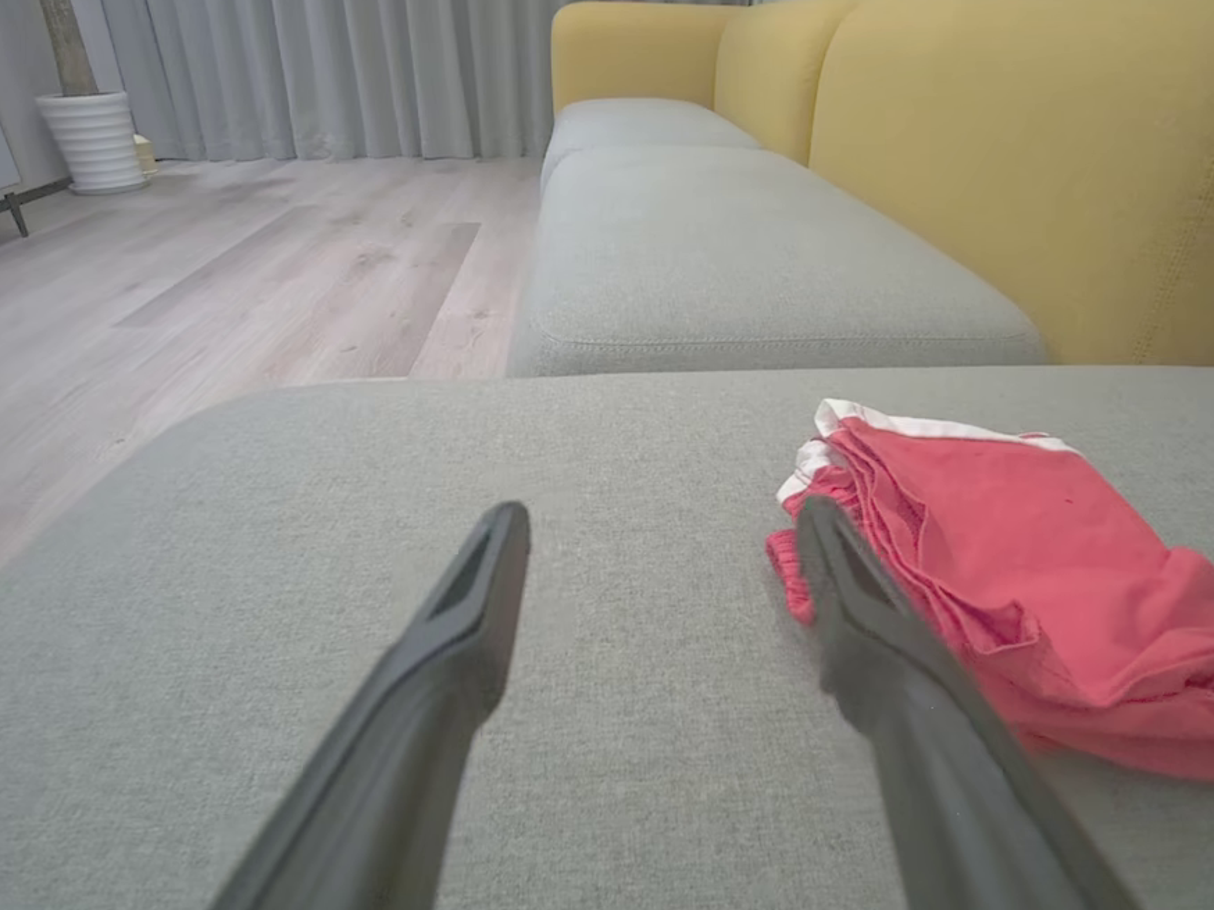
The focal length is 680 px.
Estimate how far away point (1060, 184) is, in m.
0.74
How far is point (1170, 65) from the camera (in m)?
0.60
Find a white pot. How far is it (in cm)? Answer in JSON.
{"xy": [95, 139], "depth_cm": 260.1}
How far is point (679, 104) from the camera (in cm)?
238.6
